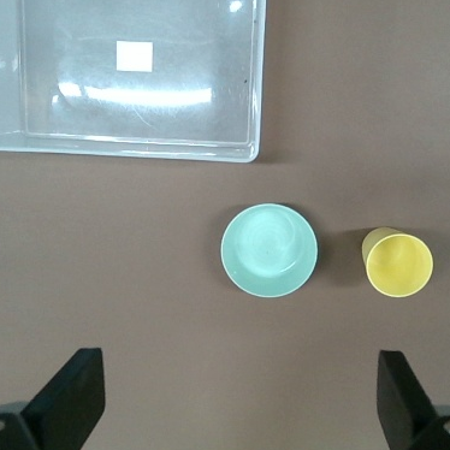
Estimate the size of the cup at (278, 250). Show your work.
True size ≈ 12.2 cm
Endpoints: (221, 250), (317, 250)
Apparent size = 317 - 221 = 96 px
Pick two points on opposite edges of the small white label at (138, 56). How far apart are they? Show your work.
True size ≈ 4.4 cm
Endpoints: (117, 56), (152, 56)
Apparent size = 152 - 117 = 35 px
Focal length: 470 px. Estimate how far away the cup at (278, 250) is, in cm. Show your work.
Distance from the camera = focal length · true size / apparent size = 470 · 12.2 / 96 = 59.7 cm
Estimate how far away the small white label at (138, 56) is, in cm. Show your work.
Distance from the camera = focal length · true size / apparent size = 470 · 4.4 / 35 = 59.1 cm
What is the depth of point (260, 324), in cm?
63.7
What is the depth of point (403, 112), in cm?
58.9
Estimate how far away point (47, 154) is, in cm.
59.9
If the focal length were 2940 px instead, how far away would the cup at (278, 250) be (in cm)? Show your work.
Distance from the camera = focal length · true size / apparent size = 2940 · 12.2 / 96 = 373.6 cm
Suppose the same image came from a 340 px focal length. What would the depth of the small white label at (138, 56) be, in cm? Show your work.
Distance from the camera = focal length · true size / apparent size = 340 · 4.4 / 35 = 42.7 cm
